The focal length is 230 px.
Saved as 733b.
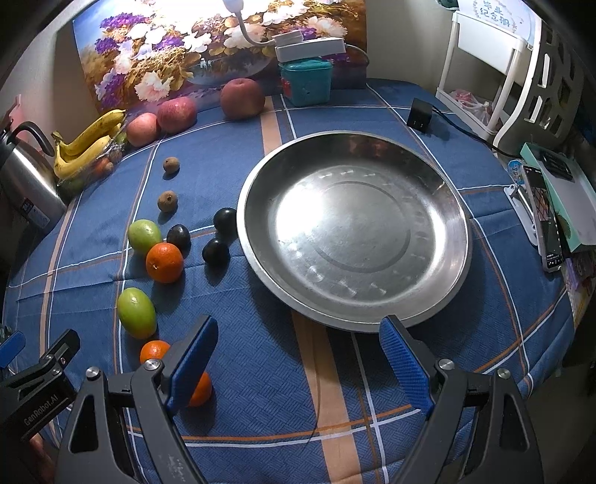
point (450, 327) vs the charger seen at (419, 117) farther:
The charger seen at (419, 117)
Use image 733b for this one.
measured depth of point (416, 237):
8.5 inches
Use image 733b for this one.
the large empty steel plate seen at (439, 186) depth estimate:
8.5 inches
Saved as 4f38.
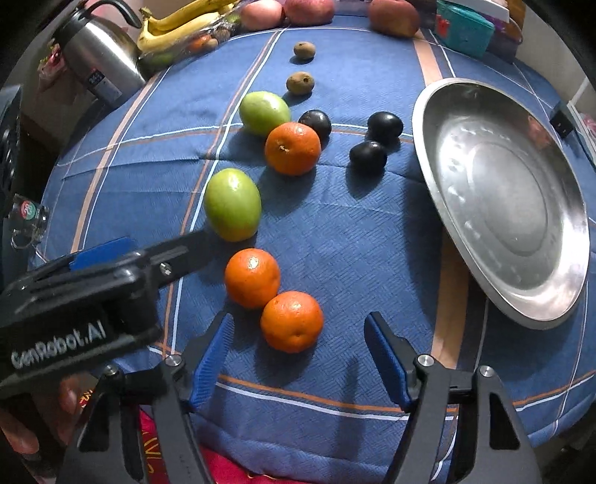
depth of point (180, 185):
7.3 inches
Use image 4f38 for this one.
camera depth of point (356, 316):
5.5 inches
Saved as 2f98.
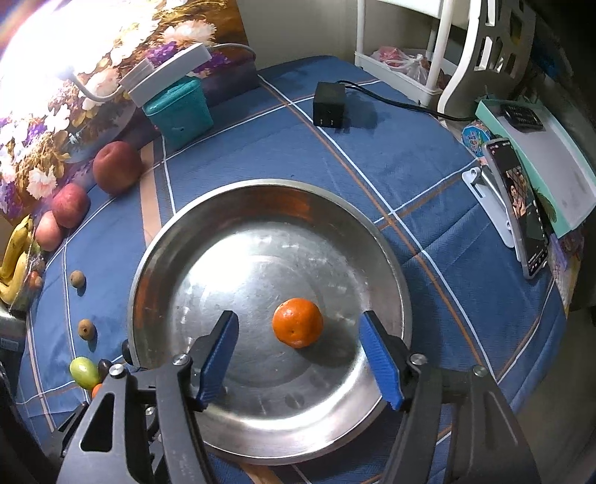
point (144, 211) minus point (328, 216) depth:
1.8 inches
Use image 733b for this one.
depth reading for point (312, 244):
8.7 inches
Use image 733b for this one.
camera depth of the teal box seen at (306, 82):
11.8 inches
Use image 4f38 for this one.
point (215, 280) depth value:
6.3 inches
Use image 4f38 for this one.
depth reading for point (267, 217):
6.4 inches
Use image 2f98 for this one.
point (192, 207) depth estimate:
7.5 inches
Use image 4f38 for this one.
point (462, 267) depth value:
5.2 inches
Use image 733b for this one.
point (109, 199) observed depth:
10.9 inches
